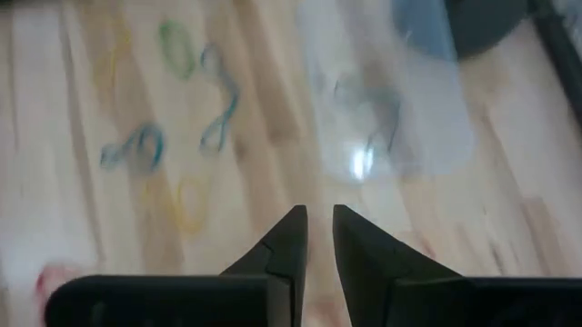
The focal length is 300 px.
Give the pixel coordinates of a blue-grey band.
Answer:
(369, 127)

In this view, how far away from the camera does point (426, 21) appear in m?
0.35

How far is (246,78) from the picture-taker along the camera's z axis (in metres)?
0.37

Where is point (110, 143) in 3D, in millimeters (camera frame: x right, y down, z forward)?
(-224, -28, 362)

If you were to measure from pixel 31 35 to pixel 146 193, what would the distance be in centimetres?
26.9

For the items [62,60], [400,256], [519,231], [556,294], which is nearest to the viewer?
[556,294]

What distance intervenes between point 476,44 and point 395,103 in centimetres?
11.1

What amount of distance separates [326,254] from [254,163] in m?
0.13

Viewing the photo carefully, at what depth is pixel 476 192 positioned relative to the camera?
0.34 meters

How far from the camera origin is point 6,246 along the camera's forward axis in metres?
0.35

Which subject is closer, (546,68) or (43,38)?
(546,68)

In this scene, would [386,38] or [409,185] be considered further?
[386,38]

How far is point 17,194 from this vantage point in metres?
0.35

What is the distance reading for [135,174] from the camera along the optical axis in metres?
0.35

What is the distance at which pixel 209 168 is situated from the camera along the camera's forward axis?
0.35 meters

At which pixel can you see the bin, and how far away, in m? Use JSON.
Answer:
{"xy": [391, 108], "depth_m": 0.357}

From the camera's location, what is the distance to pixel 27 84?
37.7 centimetres

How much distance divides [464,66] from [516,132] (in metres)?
0.10

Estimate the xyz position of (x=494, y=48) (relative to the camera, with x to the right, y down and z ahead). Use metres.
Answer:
(0.250, -0.146, 0.363)
